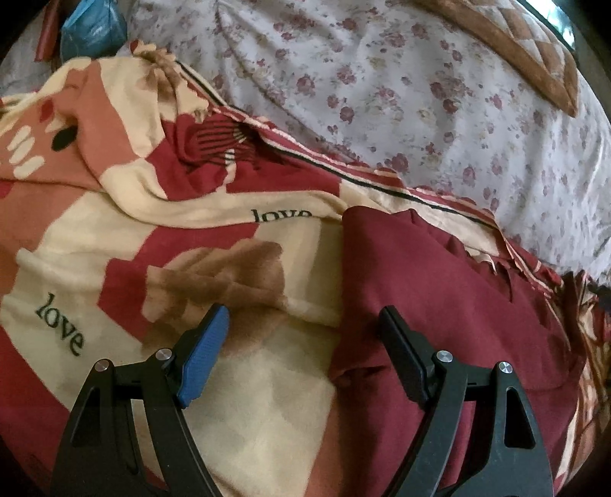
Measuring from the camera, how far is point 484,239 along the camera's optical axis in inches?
10.79

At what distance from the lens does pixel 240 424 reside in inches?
3.67

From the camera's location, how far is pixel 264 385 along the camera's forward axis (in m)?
0.113

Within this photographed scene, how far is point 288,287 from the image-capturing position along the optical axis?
0.513 ft

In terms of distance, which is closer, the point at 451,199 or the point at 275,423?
the point at 275,423

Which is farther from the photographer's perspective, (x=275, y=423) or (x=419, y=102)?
(x=419, y=102)

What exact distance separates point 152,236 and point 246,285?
0.319 ft

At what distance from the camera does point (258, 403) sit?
10.5 centimetres

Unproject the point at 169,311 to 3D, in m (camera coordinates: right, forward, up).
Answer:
(-0.089, 0.136, -0.040)

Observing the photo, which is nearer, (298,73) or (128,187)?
(128,187)

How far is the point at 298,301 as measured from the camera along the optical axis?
0.147 m

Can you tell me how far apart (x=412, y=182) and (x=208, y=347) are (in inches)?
11.92

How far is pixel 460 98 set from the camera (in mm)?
227

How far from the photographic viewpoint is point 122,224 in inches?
6.08

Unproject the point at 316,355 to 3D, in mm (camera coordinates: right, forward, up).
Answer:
(8, 132, -63)

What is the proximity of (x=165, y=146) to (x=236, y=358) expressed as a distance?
21.8 cm

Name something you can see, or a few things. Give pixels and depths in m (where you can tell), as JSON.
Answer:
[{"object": "brown quilted pillow", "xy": [534, 50]}, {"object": "floral bedsheet", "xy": [420, 95], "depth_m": 0.242}, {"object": "maroon garment", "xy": [438, 306], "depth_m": 0.135}]

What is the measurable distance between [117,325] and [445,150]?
1.307 feet
